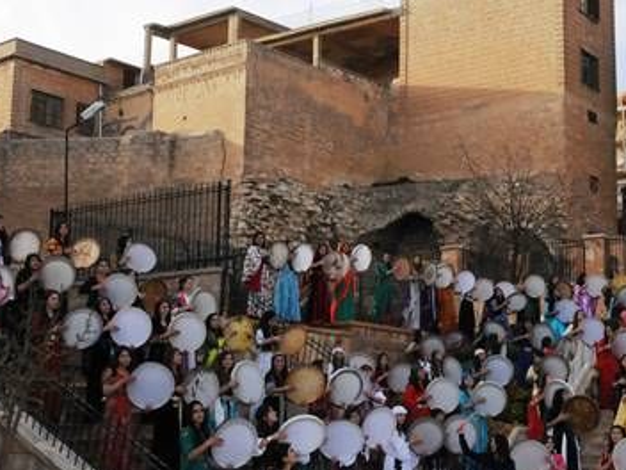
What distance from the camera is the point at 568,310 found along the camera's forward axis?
17620 mm

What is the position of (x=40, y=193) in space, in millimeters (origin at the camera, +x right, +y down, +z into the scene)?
(-8581, -1318, 33586)

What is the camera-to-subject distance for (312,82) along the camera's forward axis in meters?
35.7

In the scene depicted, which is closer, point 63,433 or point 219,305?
point 63,433

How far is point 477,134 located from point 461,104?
4.63 ft

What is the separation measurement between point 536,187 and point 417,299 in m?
16.7

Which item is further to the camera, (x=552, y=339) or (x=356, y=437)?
(x=552, y=339)

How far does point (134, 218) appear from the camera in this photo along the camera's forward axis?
71.9 feet

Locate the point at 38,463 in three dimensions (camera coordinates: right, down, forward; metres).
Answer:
(-2.66, 2.23, 10.30)

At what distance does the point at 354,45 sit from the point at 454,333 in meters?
27.1

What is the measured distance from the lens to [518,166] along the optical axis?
116 feet

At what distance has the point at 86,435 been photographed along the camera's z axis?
1147 centimetres

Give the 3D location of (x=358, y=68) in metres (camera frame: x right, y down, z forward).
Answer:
(1.99, -7.28, 45.05)

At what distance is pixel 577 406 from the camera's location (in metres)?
13.3

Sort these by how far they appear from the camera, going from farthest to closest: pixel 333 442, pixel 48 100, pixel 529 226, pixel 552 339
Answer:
1. pixel 48 100
2. pixel 529 226
3. pixel 552 339
4. pixel 333 442

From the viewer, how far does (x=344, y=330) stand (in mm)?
18071

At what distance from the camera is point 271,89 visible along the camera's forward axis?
111 ft

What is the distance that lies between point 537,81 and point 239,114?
10.6 m

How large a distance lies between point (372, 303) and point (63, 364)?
8.58 m

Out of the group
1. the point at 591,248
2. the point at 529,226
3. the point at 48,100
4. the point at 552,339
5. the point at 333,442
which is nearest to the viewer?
the point at 333,442

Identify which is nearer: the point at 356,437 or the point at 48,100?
the point at 356,437

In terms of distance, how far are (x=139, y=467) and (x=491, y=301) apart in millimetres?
8864

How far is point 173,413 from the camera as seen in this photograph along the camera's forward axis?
434 inches
